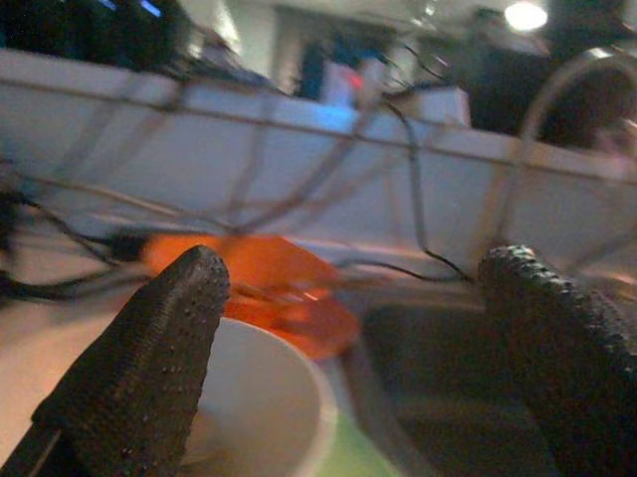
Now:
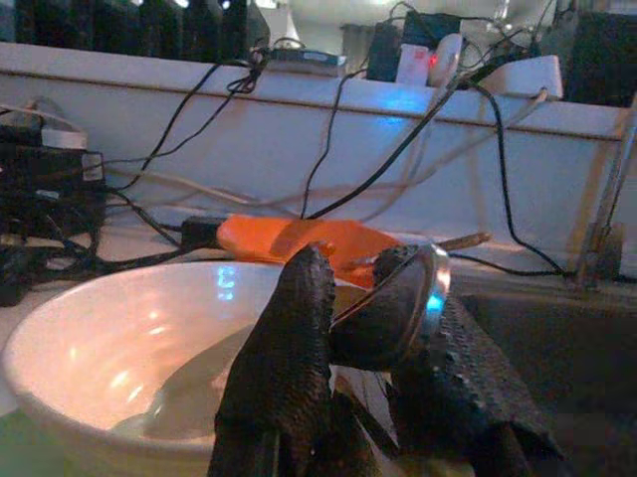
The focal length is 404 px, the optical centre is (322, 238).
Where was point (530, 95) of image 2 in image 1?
[440, 123]
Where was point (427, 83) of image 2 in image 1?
[351, 104]
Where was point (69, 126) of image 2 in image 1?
out of view
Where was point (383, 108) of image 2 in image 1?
[309, 126]
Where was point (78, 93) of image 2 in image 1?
out of view
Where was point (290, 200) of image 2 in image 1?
[219, 210]
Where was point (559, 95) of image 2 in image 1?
[465, 124]
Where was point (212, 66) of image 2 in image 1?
[137, 74]
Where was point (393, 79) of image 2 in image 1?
[320, 97]
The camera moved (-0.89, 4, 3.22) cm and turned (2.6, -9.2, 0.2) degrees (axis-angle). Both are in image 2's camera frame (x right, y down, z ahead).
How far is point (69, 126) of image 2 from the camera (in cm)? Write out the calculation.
Same point in image 1: out of view, so can't triangulate
Depth ≈ 56.5 cm
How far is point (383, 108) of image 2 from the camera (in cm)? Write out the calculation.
Same point in image 1: (309, 126)
Lens distortion: small
Corrected for the turn = (309, 126) rotated by (-2.6, 9.2, -0.2) degrees = (374, 145)
Parallax in y = 145 − 108 = 37 px
Pixels from centre = 145 − 238 = -93 px
Depth = (focal length × move down − pixels from centre × move ahead) ÷ parallax = (404 × 4 − (-93) × 3.22) ÷ 37 = (1616 − (-299.46)) ÷ 37 = 1915.46 ÷ 37 = 51.8 cm
